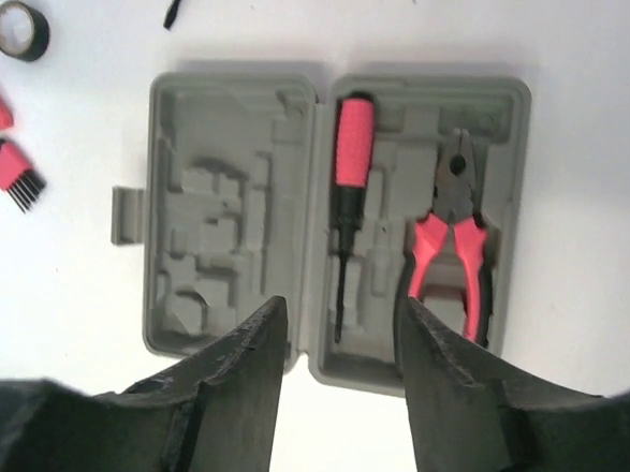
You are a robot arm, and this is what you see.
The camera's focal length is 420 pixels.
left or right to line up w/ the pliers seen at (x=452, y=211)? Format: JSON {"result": "right"}
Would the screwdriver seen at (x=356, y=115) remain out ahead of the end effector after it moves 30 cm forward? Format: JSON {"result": false}
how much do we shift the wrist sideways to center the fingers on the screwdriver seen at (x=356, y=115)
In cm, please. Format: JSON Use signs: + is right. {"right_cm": 0.9}
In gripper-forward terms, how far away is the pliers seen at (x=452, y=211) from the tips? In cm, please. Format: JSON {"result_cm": 10.2}
